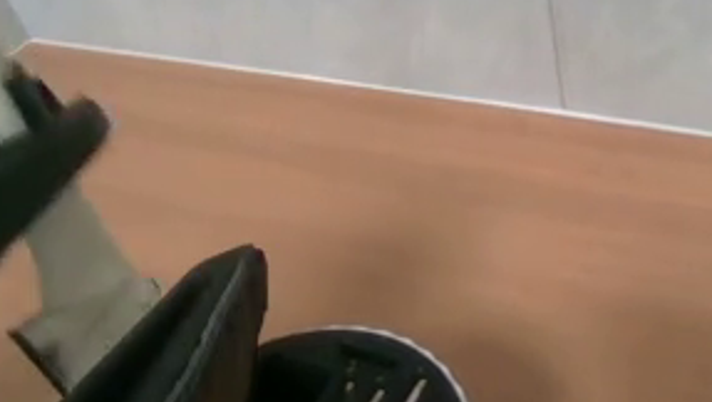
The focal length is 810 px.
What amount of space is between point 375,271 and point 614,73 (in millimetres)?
266

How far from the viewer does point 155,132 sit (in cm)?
97.7

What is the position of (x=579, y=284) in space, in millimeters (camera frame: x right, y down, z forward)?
(178, 66, 625)

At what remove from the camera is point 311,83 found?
900 mm

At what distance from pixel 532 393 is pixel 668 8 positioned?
31.1cm

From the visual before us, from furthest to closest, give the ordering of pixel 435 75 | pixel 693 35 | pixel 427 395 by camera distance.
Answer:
1. pixel 435 75
2. pixel 693 35
3. pixel 427 395

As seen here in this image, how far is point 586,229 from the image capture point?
26.18 inches

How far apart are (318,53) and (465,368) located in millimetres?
403

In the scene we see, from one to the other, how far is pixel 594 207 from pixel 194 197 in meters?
0.416

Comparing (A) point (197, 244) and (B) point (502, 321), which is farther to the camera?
(A) point (197, 244)

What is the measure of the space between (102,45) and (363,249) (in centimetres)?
50.6

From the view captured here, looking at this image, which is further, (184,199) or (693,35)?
(184,199)

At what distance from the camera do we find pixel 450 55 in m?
0.766

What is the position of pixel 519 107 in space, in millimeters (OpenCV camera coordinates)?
(156, -88, 765)

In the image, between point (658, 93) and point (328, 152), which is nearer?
point (658, 93)

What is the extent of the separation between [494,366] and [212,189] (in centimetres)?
40.1

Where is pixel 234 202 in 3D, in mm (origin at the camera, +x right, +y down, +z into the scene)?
(-116, 4, 853)

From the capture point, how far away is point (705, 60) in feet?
2.008

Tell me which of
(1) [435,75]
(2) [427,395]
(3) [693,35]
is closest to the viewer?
(2) [427,395]

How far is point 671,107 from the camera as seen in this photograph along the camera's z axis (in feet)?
2.166

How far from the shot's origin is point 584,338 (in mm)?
582

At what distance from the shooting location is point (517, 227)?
695mm

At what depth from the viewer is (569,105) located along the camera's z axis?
725 millimetres
